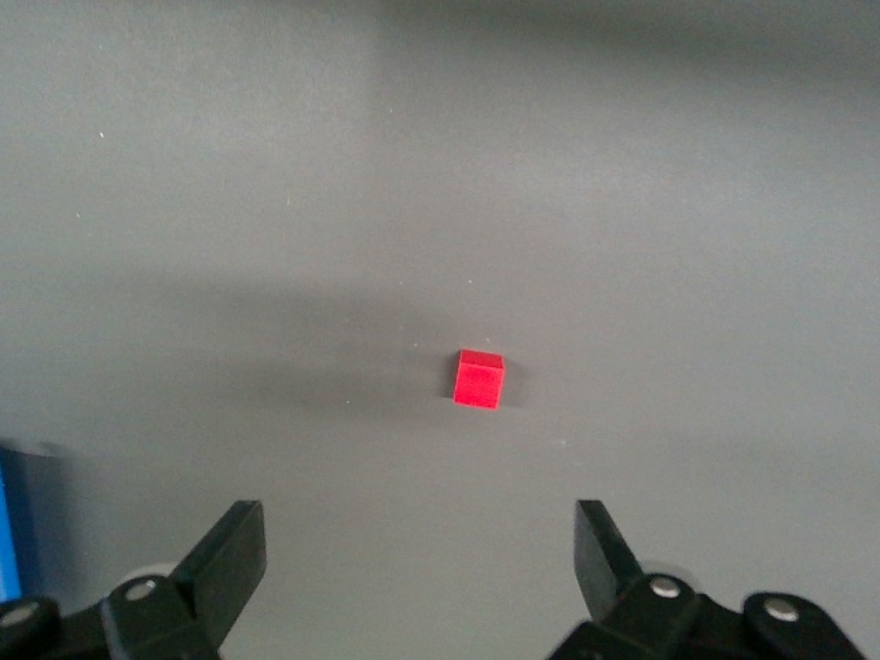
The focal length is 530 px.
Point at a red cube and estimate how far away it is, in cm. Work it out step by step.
Location: (481, 370)
Edge pixels: (475, 406), (483, 352)
Size in the image = √((483 − 475)² + (406 − 352)²) = 55 px
True size ≈ 4.5 cm
Depth = focal length × true size ÷ size in the image = 530 × 4.5 ÷ 55 = 43.4 cm
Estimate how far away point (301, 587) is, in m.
0.521
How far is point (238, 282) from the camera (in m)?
0.444
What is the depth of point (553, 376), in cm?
45.3
